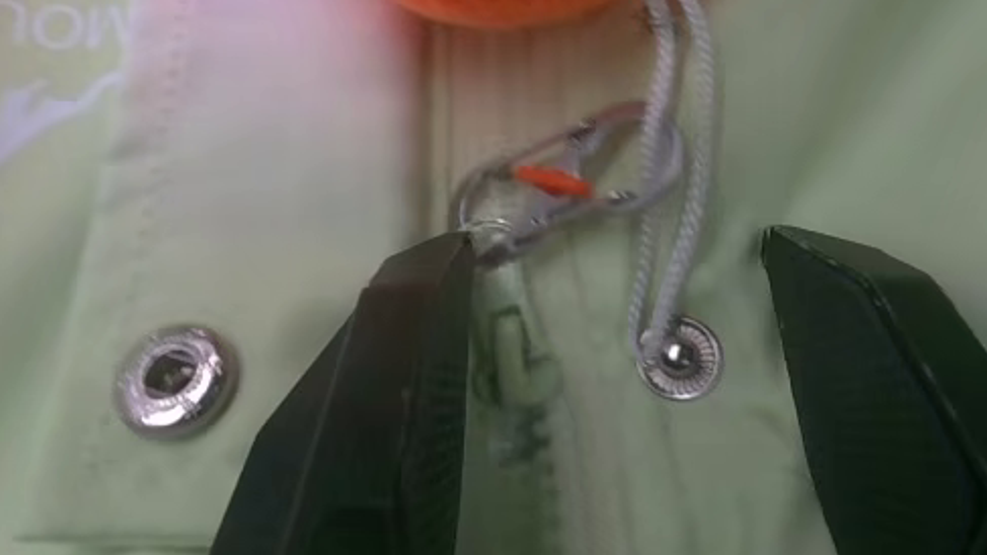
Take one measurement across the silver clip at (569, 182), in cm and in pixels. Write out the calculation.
Physical size ~ 1.2 cm
Opposite edges: (549, 136), (585, 217)
Size in pixels = sqrt((585 - 549)**2 + (217 - 136)**2) = 89 px
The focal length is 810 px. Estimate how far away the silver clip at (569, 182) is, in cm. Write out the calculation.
Distance from the camera = focal length * physical size / size in pixels = 810 * 1.2 / 89 = 10.9 cm
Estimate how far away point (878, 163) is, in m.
0.10
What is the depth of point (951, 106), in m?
0.09
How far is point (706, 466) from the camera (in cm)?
9.2
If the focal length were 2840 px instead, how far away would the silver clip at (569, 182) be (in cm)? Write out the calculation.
Distance from the camera = focal length * physical size / size in pixels = 2840 * 1.2 / 89 = 38.3 cm
